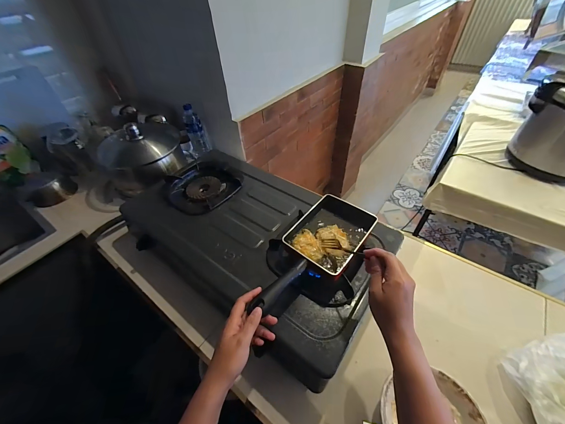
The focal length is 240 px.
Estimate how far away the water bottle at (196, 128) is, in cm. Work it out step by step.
Edges: (185, 103), (203, 153)
Physical size ≈ 22.1 cm
Size in pixels = √((203 − 185)² + (153 − 103)²) = 53 px
Depth = focal length × physical size / size in pixels = 240 × 22.1 / 53 = 100.1 cm
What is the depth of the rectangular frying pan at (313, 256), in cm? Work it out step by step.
Edges: (342, 199), (263, 314)
Physical size ≈ 29.0 cm
Size in pixels = √((342 − 263)² + (314 − 199)²) = 140 px
Depth = focal length × physical size / size in pixels = 240 × 29.0 / 140 = 49.7 cm
